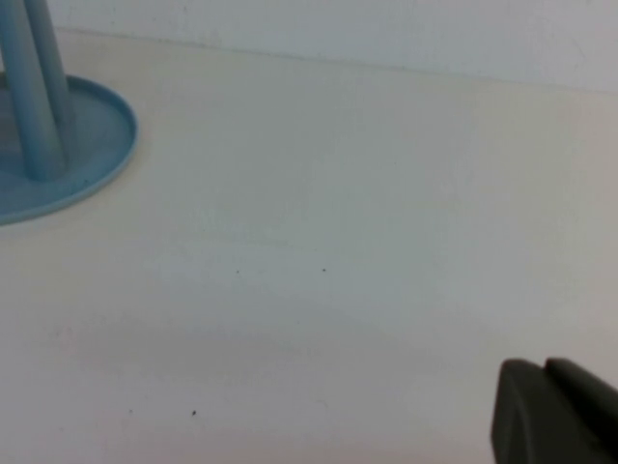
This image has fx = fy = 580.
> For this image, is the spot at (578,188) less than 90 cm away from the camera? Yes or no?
yes
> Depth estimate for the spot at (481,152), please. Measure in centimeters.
48.6 cm
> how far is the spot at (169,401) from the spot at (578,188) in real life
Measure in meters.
0.353 m
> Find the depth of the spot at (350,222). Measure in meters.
0.401 m
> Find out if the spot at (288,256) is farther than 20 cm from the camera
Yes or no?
yes
